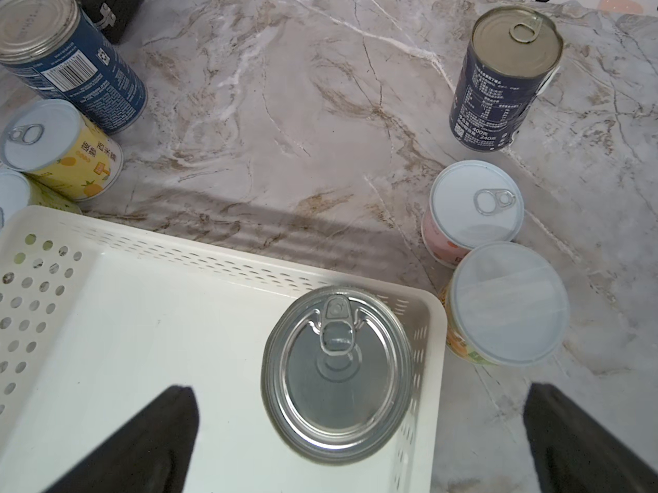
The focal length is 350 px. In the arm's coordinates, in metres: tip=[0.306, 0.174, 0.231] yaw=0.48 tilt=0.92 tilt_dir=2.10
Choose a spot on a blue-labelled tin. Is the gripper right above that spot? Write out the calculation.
Blue-labelled tin: at (337, 375)
Where the gripper would land: (377, 396)
Gap right in the picture ≈ -0.022 m
Gap up in the picture ≈ 0.010 m
Picture right, in the arm's axes = (cos(yaw), sin(yaw)) = (cos(0.48), sin(0.48)) = (0.887, 0.462)
Picture up, in the arm's axes = (-sin(yaw), cos(yaw)) = (-0.462, 0.887)
Move = gap right × picture right + gap up × picture up = -0.022 × (0.887, 0.462) + 0.010 × (-0.462, 0.887) = (-0.024, -0.001) m
New position = tip + move = (0.306, 0.174) + (-0.024, -0.001) = (0.282, 0.173) m
Distance to move = √((-0.024)² + (-0.001)²) = 0.024 m
Lined up (within 0.02 m)? 0.024 ≥ 0.02, so no
